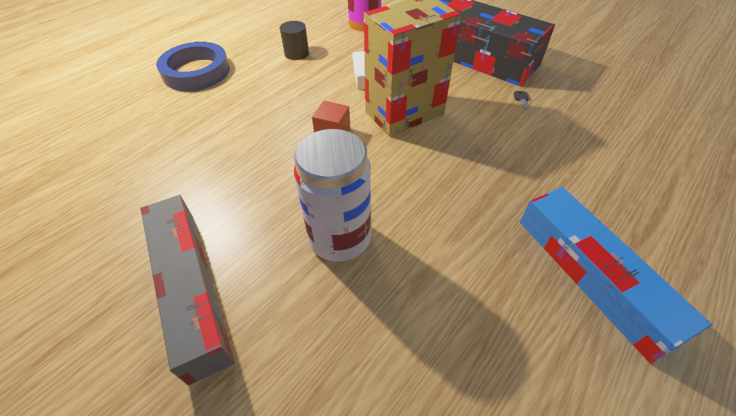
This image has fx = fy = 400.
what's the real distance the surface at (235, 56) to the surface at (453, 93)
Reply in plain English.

I'd say 377 mm.

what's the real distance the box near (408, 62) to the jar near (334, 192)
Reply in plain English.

I'd say 226 mm.

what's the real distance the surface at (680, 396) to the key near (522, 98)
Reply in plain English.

I'd say 418 mm.

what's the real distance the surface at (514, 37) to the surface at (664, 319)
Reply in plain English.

I'd say 424 mm.

